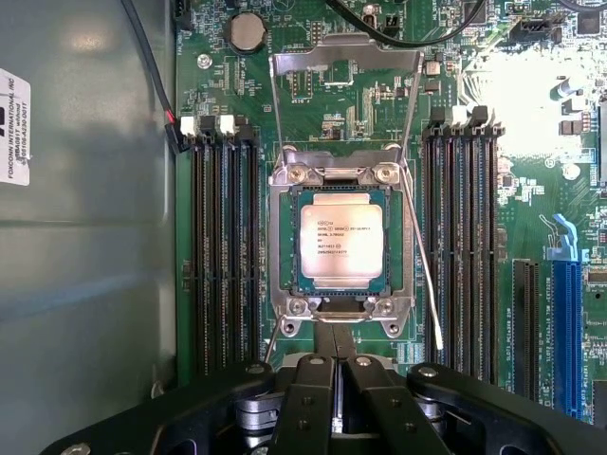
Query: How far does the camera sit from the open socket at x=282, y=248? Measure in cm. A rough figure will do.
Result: 20 centimetres
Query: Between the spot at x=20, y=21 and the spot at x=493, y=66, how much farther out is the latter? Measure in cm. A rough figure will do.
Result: 9 centimetres
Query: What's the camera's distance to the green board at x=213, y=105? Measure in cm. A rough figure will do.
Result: 21 centimetres
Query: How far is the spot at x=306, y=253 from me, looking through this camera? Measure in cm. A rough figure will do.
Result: 19 centimetres
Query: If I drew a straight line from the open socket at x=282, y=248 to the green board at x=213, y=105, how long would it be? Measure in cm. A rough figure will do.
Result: 9 centimetres
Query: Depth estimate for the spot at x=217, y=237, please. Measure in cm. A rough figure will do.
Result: 20 centimetres
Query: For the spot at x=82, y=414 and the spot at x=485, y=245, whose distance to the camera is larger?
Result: the spot at x=485, y=245
